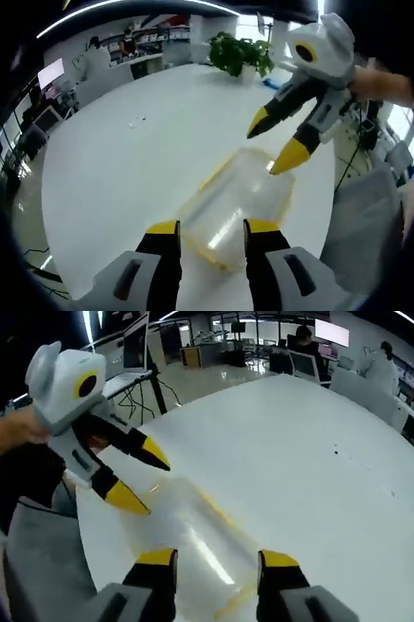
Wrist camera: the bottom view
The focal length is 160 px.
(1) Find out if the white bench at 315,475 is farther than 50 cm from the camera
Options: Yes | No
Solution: No
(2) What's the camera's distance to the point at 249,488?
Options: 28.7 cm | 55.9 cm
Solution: 28.7 cm
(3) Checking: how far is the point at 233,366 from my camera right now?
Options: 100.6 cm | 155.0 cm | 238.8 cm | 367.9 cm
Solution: 367.9 cm
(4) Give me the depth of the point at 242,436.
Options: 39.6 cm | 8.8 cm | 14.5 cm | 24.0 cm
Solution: 39.6 cm
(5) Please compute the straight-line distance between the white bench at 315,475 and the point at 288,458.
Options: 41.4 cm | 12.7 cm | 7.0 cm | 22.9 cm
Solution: 7.0 cm
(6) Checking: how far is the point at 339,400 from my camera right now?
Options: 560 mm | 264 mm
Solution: 560 mm
